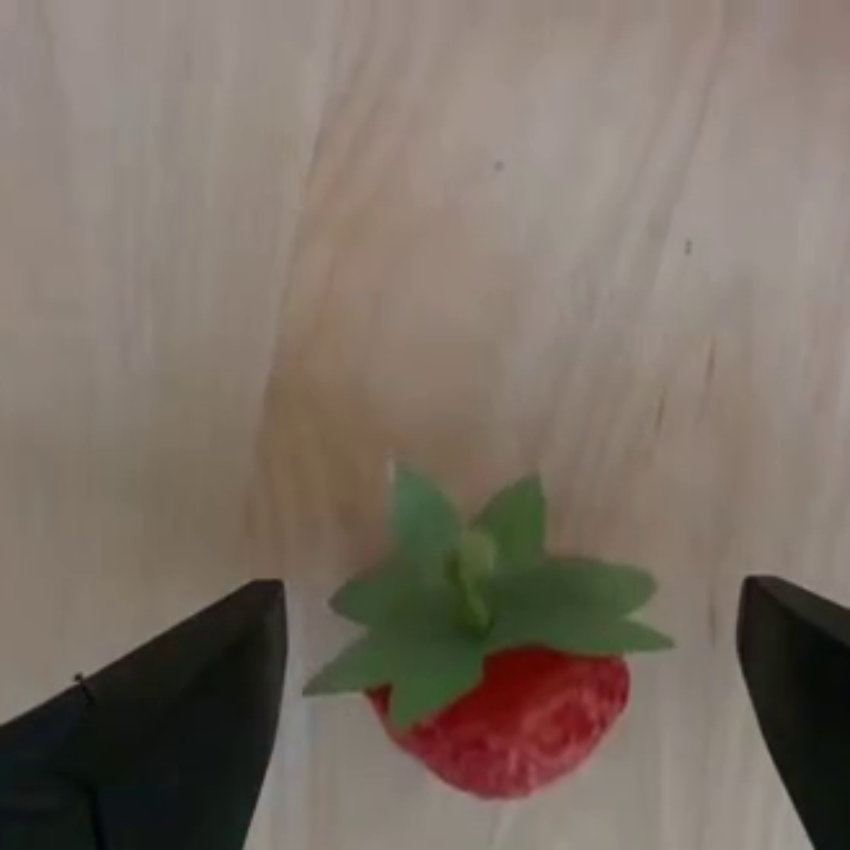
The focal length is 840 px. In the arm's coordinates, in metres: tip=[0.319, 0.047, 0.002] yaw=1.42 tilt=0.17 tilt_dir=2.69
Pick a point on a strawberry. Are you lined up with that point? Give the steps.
Strawberry: pixel (492, 678)
Spot straight below the gripper: (509, 612)
Error right in the image ≈ -0.004 m
Error up in the image ≈ -0.004 m
Image right, in the arm's axes = (cos(yaw), sin(yaw)) = (cos(1.42), sin(1.42)) = (0.150, 0.989)
Image up, in the arm's axes = (-sin(yaw), cos(yaw)) = (-0.989, 0.150)
Move = error right × image right + error up × image up = -0.004 × (0.150, 0.989) + (-0.004) × (-0.989, 0.150) = (0.003, -0.005) m
New position = tip + move = (0.319, 0.047) + (0.003, -0.005) = (0.322, 0.042) m
Length of the move = √(0.003² + (-0.005)²) = 0.006 m
Lined up (within 0.02 m)? 0.006 < 0.02, so yes
